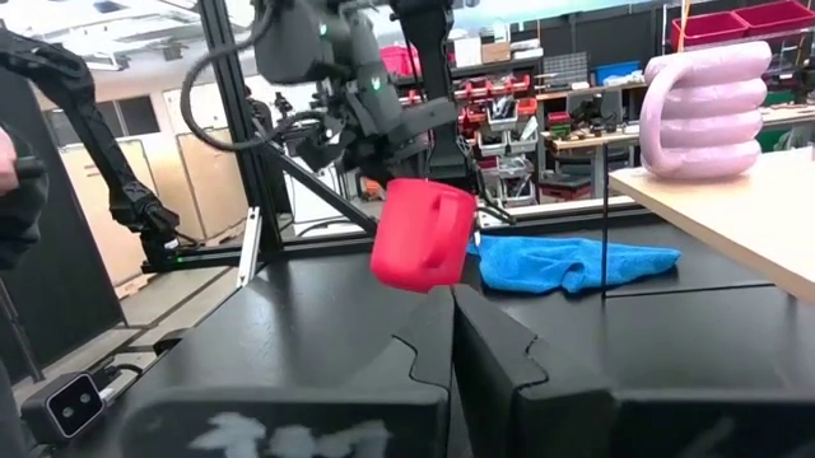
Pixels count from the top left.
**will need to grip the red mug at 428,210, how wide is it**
80 millimeters wide.

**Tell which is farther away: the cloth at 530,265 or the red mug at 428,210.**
I think the cloth.

